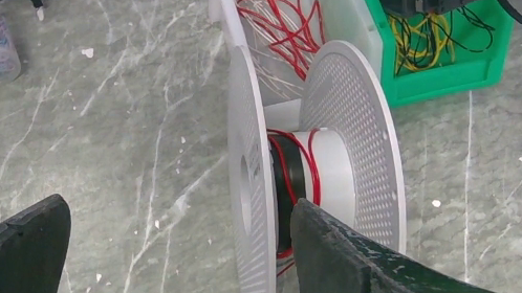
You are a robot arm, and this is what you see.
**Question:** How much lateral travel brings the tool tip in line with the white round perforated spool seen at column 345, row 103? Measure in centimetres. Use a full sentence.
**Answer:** The lateral shift required before the jaws line up with the white round perforated spool seen at column 345, row 103 is 9 cm right.

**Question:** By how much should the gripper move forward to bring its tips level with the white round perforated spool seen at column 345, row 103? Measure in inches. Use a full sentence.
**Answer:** The approach depth from the fingertips to the white round perforated spool seen at column 345, row 103 is about 4 in.

